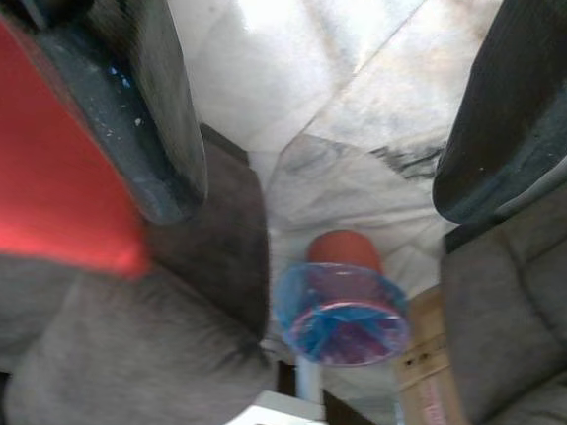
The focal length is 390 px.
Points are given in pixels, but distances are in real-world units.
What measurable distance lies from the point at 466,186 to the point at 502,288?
855mm

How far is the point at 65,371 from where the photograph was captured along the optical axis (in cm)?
49.8

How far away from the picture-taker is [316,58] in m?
0.753

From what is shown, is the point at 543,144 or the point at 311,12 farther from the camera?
the point at 311,12

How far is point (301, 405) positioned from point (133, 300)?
74.8 centimetres

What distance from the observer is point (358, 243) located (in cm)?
99.8

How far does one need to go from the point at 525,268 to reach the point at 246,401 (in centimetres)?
64.0

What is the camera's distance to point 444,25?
0.700 meters

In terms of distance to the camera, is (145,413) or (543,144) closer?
(543,144)

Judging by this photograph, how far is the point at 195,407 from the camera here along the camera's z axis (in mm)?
464

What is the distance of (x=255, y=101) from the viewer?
2.681 feet

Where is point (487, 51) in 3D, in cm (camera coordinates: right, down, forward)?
(4.2, -3.4, 7.9)

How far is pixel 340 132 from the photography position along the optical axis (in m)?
0.852

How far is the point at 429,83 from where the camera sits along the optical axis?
0.770 meters

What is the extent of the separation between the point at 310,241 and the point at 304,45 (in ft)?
1.693

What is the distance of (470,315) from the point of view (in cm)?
83.0

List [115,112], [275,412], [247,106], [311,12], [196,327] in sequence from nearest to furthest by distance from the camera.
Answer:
1. [115,112]
2. [196,327]
3. [311,12]
4. [247,106]
5. [275,412]

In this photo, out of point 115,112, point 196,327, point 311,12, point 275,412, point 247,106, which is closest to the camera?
point 115,112

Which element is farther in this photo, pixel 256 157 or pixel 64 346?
pixel 256 157

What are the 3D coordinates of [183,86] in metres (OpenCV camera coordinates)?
(-0.021, -0.026, 0.080)

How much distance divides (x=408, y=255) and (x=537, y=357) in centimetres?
40.8

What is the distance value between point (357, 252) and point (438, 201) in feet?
2.921

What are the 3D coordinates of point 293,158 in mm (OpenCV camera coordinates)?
(24, -125, 900)
